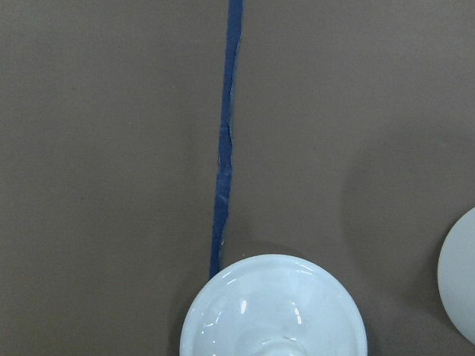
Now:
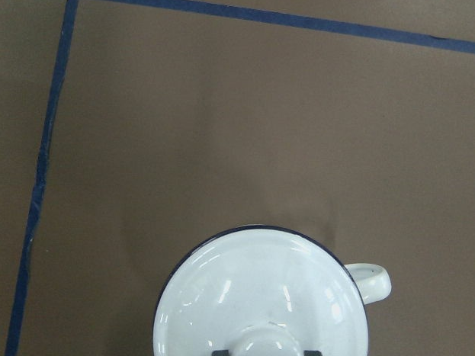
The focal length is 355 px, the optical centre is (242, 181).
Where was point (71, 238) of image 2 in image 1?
[273, 236]
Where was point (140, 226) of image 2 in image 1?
[359, 212]
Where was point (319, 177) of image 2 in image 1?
out of view
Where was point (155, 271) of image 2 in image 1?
[383, 268]
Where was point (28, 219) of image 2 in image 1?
[215, 216]
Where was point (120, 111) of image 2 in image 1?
[317, 72]
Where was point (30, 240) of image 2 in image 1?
[221, 243]
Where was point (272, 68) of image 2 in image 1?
out of view
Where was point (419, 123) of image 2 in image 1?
out of view
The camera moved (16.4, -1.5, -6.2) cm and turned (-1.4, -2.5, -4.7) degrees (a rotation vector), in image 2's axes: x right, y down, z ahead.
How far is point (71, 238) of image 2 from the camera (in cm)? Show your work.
Same point in image 1: (273, 236)
Lens distortion: small
Without the rotation = (273, 236) rotated by (1.4, 2.5, 4.7) degrees = (284, 230)
Parallax in x = 284 - 71 = 213 px
Pixels from centre = 284 - 242 = 42 px
Depth = (focal length * move right - pixels from centre * move ahead) / parallax = (355 * 16.4 - 42 * (-6.2)) / 213 = (5822 - (-260.4)) / 213 = 6082.4 / 213 = 28.6 cm
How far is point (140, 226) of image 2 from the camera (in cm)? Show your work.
Same point in image 1: (359, 212)
Lens distortion: small
Without the rotation = (359, 212) rotated by (1.4, 2.5, 4.7) degrees = (374, 214)
Parallax in x = 374 - 140 = 234 px
Pixels from centre = 374 - 242 = 132 px
Depth = (focal length * move right - pixels from centre * move ahead) / parallax = (355 * 16.4 - 132 * (-6.2)) / 234 = (5822 - (-818.4)) / 234 = 6640.4 / 234 = 28.4 cm
